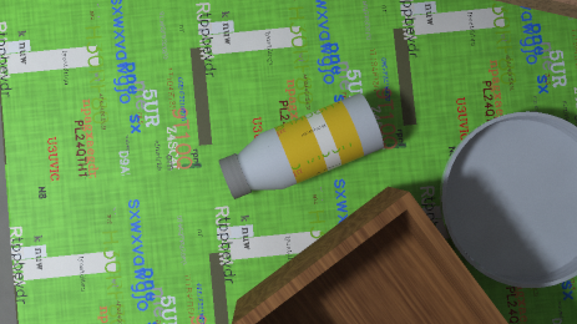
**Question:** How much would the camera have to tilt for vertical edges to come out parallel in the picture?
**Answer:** 88 deg.

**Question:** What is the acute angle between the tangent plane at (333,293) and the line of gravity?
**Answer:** 90 deg.

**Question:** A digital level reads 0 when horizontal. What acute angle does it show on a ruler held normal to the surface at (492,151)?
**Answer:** 90 deg.

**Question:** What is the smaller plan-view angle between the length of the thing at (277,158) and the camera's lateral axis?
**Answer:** 22 deg.

